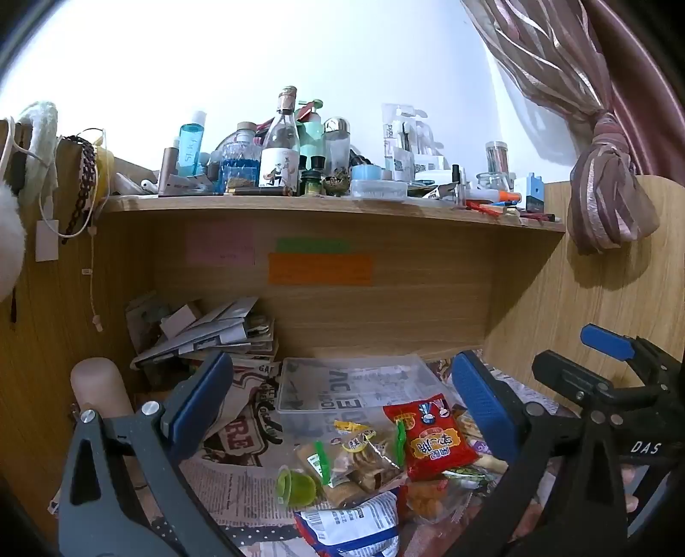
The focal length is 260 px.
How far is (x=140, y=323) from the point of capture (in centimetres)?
38.5

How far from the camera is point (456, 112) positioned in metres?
0.515

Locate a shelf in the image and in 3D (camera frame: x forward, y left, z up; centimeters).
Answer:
(325,205), at (28.4, 1.9, 7.9)

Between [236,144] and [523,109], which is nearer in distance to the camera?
[236,144]

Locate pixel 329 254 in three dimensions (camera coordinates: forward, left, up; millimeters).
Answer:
(513, 24, 45)

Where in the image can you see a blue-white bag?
(355, 527)

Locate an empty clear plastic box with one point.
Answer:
(355,385)

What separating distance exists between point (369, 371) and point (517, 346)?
0.343 m

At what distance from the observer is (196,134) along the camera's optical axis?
337mm

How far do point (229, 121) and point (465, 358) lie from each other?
1.894ft

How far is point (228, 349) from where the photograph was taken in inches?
15.62

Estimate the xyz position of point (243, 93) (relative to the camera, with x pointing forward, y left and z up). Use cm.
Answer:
(43.8, 21.4, 39.7)

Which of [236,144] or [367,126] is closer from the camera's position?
[236,144]

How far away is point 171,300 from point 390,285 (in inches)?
18.52

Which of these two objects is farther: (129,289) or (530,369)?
(530,369)

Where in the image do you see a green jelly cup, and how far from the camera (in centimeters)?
(296, 486), 21.6 centimeters

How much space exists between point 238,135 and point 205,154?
0.133 m

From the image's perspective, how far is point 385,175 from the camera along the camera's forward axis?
1.438 feet

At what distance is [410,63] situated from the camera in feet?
1.562

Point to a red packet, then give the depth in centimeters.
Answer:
(433, 433), 27.3 centimeters

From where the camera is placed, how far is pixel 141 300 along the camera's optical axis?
39.9 cm

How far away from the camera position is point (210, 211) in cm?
29.2
